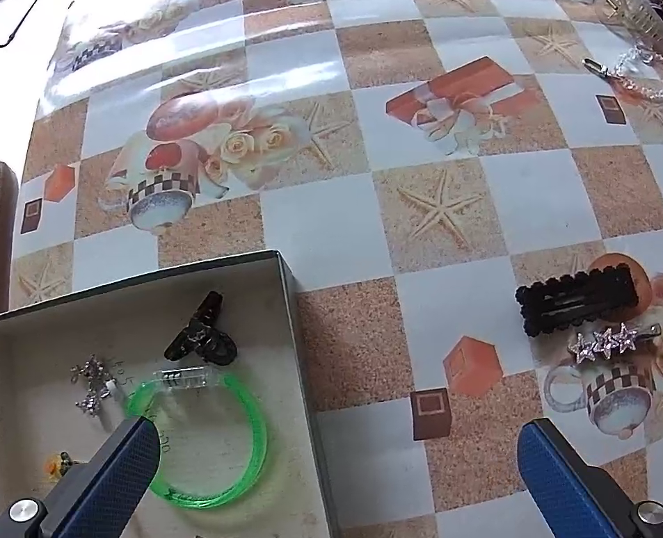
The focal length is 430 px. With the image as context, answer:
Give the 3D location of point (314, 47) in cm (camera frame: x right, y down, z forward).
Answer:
(-1.2, -16.0, 28.1)

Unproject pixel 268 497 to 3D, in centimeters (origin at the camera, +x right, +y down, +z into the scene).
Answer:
(-3.3, 11.7, 19.8)

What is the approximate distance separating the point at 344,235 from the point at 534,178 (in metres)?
0.124

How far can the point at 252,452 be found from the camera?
0.196 metres

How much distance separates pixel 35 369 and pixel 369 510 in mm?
225

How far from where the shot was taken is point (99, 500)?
74 millimetres

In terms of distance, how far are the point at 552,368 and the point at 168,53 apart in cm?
34.7

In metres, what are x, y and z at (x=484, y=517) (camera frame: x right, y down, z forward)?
(0.081, 0.130, 0.189)

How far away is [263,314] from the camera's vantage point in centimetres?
22.6

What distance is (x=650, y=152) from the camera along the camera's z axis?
0.788 ft

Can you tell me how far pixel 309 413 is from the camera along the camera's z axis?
18.1 cm

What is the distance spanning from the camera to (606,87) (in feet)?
0.844

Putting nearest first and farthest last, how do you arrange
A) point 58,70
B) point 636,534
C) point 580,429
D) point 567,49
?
1. point 636,534
2. point 580,429
3. point 567,49
4. point 58,70

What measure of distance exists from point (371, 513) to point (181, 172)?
23.1cm

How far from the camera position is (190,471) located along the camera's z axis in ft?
0.666

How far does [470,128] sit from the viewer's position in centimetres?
25.3

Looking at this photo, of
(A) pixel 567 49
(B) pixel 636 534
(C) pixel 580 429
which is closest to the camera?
(B) pixel 636 534

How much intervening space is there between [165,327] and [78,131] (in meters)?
0.185

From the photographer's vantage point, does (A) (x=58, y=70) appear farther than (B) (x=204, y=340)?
Yes

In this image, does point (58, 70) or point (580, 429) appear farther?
point (58, 70)

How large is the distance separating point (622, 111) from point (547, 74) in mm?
64

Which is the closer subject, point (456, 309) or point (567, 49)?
point (456, 309)

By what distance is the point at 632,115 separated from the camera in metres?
0.249
